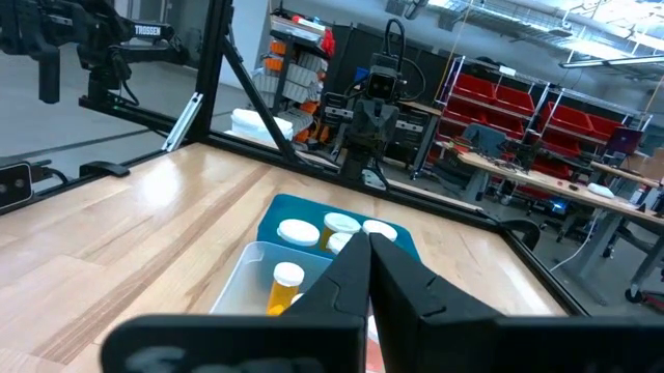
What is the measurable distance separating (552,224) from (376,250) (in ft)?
15.102

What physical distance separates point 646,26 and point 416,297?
5.808 metres

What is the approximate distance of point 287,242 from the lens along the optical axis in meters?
0.346

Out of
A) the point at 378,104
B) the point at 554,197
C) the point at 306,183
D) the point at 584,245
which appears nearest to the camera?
the point at 378,104

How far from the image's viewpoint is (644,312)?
256.5 cm

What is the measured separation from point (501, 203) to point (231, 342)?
4365 mm

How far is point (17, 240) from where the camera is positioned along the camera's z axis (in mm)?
322

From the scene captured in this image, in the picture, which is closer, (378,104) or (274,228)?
(274,228)

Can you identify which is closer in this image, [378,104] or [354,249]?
[354,249]

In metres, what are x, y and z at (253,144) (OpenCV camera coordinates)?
(-0.189, -0.102, 0.792)

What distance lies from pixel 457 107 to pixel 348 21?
2.127m

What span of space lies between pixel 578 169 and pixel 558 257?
1047mm

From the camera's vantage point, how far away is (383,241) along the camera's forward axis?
9.7cm

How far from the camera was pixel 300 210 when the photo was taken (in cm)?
44.2

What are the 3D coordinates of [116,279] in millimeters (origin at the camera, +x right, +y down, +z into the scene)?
(-205, 87, 314)

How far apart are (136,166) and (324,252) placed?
0.393m

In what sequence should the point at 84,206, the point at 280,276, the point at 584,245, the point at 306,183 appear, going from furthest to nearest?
the point at 584,245, the point at 306,183, the point at 84,206, the point at 280,276

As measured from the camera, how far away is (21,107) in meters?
2.915

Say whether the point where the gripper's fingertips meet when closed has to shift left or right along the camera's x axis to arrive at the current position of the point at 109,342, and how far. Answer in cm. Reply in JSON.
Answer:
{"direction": "left", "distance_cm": 3.5}

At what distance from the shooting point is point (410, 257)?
86 millimetres

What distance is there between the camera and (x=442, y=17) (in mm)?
4696

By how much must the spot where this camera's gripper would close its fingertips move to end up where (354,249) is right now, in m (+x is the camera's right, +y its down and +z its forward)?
(-0.005, -0.002, -0.018)

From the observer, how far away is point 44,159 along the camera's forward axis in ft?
7.206

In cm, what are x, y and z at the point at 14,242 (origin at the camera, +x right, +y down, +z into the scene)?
(-30.7, 5.3, 31.9)

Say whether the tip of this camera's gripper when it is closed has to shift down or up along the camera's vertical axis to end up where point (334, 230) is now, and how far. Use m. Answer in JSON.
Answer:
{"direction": "down", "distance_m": 0.032}

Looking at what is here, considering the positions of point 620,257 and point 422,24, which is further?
point 422,24

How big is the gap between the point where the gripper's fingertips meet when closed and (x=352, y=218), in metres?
0.329
